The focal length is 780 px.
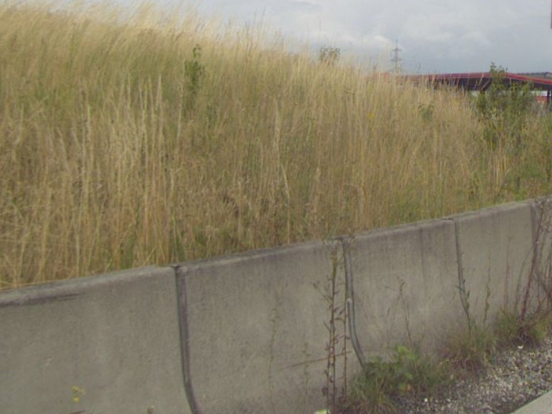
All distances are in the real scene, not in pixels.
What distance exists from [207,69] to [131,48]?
3.54 feet

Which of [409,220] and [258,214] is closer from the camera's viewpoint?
[258,214]

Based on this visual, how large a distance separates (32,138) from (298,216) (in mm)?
2063

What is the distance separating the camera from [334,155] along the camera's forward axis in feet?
24.5

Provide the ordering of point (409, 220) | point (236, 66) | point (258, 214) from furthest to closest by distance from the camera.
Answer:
point (236, 66)
point (409, 220)
point (258, 214)

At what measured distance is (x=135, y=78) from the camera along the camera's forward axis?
842cm

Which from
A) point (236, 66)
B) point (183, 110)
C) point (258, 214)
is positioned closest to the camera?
point (258, 214)

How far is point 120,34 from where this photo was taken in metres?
8.80

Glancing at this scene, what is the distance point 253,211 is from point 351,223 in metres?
0.94

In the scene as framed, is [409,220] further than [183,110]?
No

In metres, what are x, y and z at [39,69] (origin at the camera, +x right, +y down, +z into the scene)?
(-2.29, -1.30, 7.71)

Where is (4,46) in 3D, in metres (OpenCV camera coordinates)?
(-2.79, -1.61, 8.19)

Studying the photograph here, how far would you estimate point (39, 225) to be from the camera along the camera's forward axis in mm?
4427

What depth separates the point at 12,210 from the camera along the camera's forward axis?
176 inches

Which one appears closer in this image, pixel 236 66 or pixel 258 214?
pixel 258 214

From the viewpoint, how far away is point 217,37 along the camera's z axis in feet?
34.7

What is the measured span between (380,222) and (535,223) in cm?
145

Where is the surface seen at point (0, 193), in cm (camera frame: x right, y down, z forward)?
(-156, -9, 460)

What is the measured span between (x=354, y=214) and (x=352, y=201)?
555 mm

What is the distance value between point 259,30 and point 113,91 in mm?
2764

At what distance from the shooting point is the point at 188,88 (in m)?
8.16

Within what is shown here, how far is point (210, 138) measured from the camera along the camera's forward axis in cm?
673

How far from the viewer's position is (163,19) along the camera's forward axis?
31.2 ft
